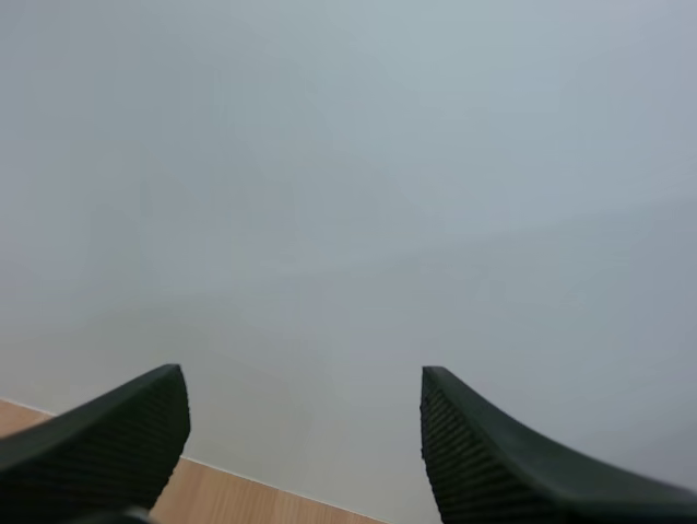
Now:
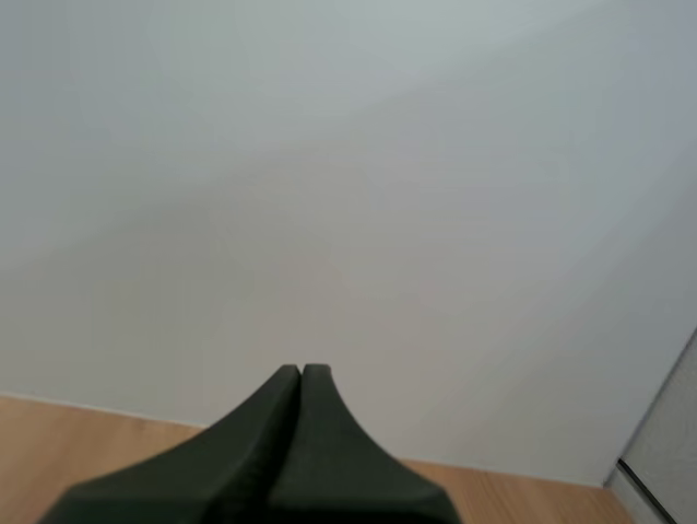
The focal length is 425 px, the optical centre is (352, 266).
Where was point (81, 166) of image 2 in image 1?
[123, 266]
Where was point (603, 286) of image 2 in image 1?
[657, 452]
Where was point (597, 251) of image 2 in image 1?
[660, 423]
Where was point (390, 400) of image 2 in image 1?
[403, 494]
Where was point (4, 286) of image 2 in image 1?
[53, 345]
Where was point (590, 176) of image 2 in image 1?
[676, 359]
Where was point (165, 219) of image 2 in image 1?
[203, 322]
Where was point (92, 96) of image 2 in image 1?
[136, 209]
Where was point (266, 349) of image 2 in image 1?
[289, 436]
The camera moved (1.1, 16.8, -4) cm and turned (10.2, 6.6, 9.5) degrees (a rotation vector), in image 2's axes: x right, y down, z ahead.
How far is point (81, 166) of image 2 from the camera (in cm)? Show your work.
Match in image 1: (123, 266)
Lens distortion: small
Corrected for the turn = (123, 266) rotated by (-10.2, -6.6, -9.5) degrees = (59, 391)
Parallax in y = 391 - 166 = 225 px
Pixels from centre = 391 - 266 = 125 px
Depth = (focal length × move down - pixels from centre × move ahead) / parallax = (425 × 16.8 - 125 × (-4)) / 225 = (7140 - (-500)) / 225 = 7640 / 225 = 34.0 cm
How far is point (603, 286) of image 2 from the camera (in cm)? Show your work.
Match in image 1: (657, 452)
Lens distortion: small
Corrected for the turn = (657, 452) rotated by (-10.2, -6.6, -9.5) degrees = (642, 479)
Parallax in y = 479 - 286 = 193 px
Pixels from centre = 479 - 266 = 213 px
Depth = (focal length × move down - pixels from centre × move ahead) / parallax = (425 × 16.8 - 213 × (-4)) / 193 = (7140 - (-852)) / 193 = 7992 / 193 = 41.4 cm
